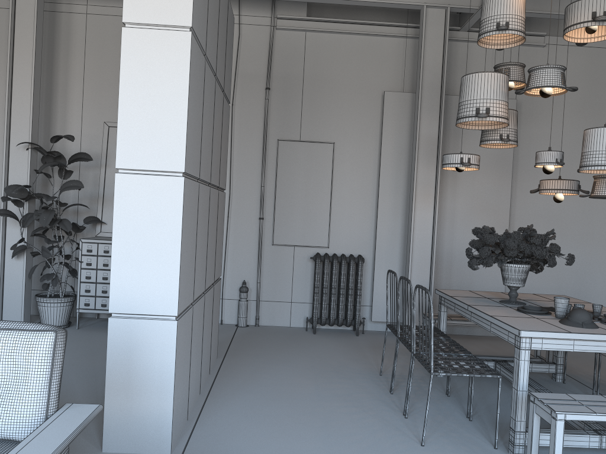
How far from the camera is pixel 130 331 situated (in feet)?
9.78

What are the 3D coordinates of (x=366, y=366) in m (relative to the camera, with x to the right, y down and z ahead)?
(0.61, 1.34, 5.02)

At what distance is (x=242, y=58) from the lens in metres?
6.56

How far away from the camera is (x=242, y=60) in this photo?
6554 mm

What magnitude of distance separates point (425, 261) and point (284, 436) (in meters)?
3.26

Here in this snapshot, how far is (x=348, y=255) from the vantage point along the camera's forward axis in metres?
6.65

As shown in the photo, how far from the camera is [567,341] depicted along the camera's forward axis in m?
3.20

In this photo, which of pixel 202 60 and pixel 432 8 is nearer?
pixel 202 60

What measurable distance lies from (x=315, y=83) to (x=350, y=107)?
0.52 metres

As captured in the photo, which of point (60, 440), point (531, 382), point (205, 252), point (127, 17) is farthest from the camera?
point (531, 382)

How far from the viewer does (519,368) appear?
319 cm

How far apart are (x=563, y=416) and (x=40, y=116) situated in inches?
252

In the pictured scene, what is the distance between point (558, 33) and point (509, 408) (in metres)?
5.41

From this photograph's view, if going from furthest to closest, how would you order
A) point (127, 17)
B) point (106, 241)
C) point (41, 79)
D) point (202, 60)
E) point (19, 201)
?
1. point (41, 79)
2. point (106, 241)
3. point (19, 201)
4. point (202, 60)
5. point (127, 17)

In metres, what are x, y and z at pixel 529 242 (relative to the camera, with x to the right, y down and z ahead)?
(1.72, 0.11, 3.99)

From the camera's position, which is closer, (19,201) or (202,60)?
(202,60)

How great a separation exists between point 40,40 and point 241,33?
2.30 meters

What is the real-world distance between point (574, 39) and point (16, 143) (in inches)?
225

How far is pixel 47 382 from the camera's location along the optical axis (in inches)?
79.4

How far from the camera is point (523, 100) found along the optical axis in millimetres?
6682

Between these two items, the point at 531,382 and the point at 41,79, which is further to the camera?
the point at 41,79

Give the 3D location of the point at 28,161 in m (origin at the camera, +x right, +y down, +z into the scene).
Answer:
(-3.03, -0.72, 5.80)

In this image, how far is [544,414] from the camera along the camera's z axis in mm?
2821
